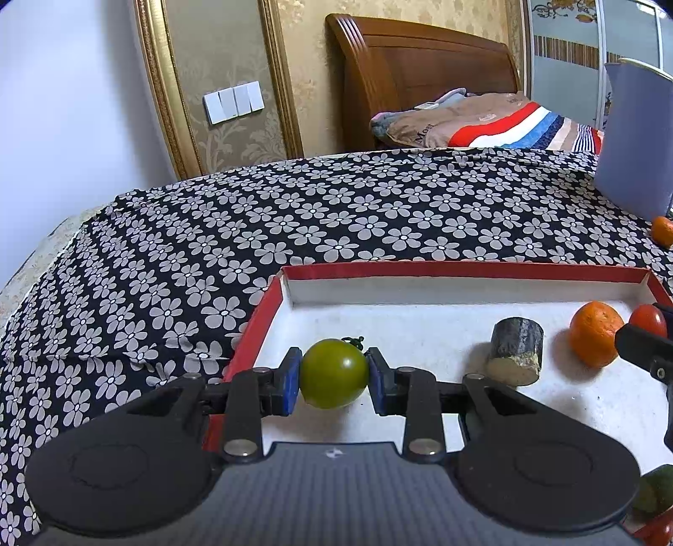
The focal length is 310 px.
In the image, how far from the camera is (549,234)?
27.2 cm

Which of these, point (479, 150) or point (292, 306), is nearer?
point (292, 306)

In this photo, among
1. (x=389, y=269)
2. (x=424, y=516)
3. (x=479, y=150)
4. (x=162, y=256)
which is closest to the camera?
(x=424, y=516)

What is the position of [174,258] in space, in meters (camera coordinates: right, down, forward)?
(-0.178, -0.024, 0.323)

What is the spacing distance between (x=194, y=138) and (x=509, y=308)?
83.4cm

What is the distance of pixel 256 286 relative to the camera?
0.265 meters

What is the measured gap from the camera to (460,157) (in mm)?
430

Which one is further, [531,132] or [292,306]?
[531,132]

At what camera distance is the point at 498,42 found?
1575mm

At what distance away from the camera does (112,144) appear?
2.125 ft

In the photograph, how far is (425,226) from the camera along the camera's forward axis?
307mm

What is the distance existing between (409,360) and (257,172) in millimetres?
415

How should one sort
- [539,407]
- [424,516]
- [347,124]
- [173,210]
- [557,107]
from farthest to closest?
[557,107] → [347,124] → [173,210] → [539,407] → [424,516]

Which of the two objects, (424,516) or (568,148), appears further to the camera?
(568,148)

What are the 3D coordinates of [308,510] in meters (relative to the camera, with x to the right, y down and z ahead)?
(-0.004, 0.040, 0.044)

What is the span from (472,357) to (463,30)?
2.069m

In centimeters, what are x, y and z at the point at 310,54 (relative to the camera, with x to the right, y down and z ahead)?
(-7.9, -76.6, 87.0)

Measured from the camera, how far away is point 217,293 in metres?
0.261

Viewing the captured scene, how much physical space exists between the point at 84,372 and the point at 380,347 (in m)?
0.254

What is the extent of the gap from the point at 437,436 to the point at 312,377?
76 millimetres

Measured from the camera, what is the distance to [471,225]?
30.0 cm

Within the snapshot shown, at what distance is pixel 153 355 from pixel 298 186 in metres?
0.290

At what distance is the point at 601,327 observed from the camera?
142 mm
